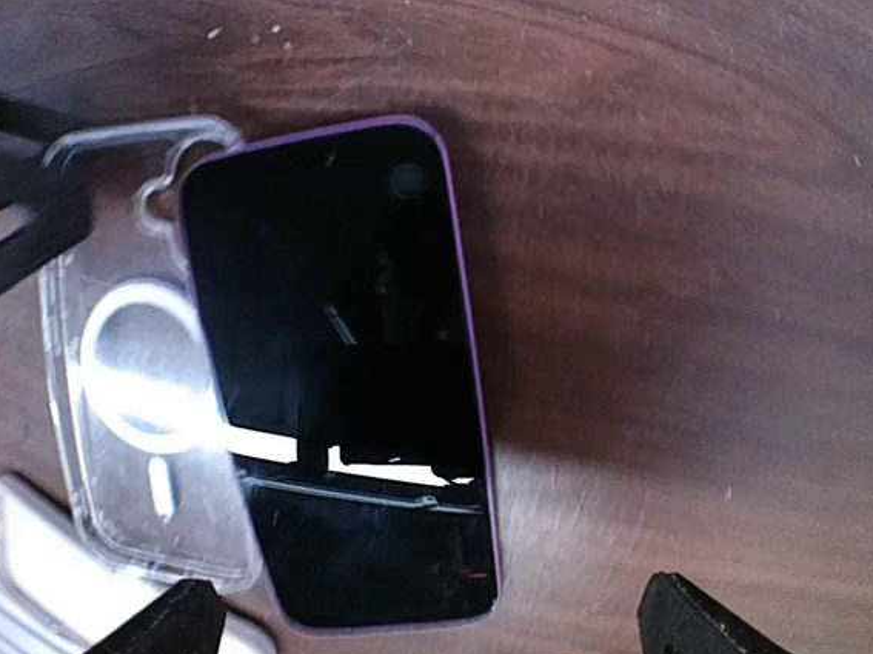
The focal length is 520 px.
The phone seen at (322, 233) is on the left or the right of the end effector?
left
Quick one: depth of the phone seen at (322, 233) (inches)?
roughly 5 inches
